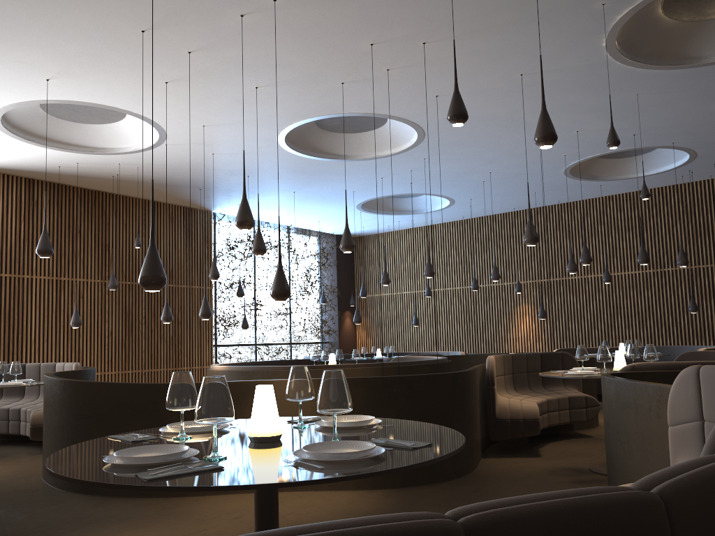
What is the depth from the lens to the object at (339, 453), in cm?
221.0
